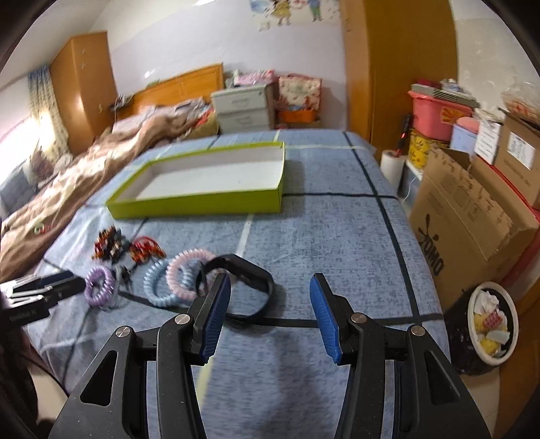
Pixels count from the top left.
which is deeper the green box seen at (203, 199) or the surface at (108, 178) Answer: The surface at (108, 178) is the more distant one.
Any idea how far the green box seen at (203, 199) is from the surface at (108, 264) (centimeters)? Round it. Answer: I get 15 centimeters.
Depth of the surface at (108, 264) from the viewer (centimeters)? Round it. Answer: I'd estimate 20 centimeters.
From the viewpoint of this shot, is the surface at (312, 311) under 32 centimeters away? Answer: Yes.
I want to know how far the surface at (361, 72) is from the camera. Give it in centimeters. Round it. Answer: Looks like 84 centimeters.
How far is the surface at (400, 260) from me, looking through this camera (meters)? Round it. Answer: Estimated at 0.16 meters.
